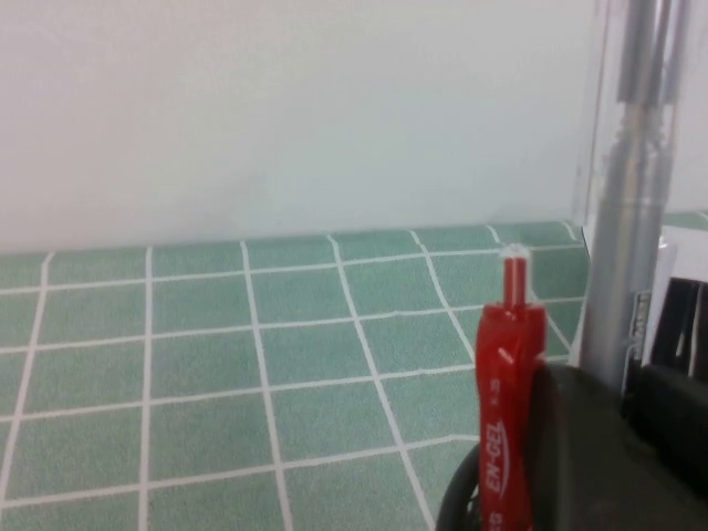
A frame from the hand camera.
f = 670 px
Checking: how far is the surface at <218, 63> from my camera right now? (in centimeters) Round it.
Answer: Around 33 centimeters.
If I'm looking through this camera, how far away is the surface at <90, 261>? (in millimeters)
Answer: 363 millimeters, roughly.
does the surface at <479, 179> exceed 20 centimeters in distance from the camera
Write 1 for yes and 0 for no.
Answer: 1
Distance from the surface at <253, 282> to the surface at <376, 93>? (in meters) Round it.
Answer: Roughly 0.12 meters.
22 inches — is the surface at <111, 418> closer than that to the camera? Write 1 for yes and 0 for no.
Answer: 1
